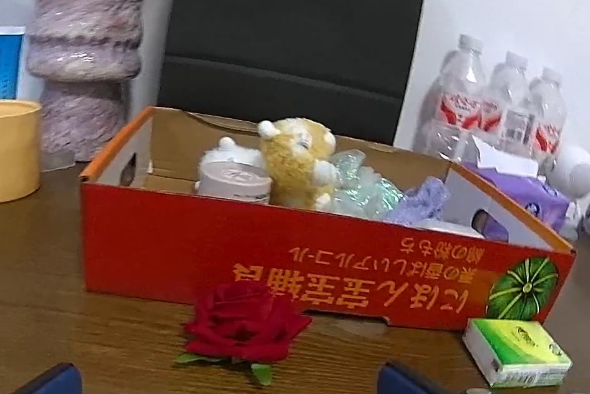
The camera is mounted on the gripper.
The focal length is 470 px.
Hey, how wide's the red rose at (x=243, y=321)?
a) 1.8 centimetres b) 2.6 centimetres c) 5.6 centimetres d) 3.8 centimetres
Answer: c
Which is closest to the camera between the red rose at (x=243, y=321) and the yellow plush at (x=295, y=146)?
a) the red rose b) the yellow plush
Answer: a
